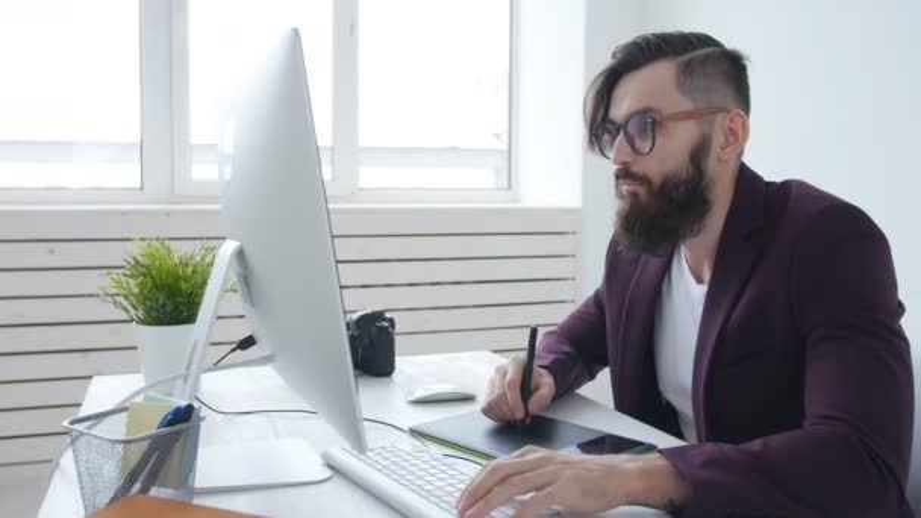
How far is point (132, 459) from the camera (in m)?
0.928
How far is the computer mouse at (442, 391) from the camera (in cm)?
148.8
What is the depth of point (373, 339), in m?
1.645
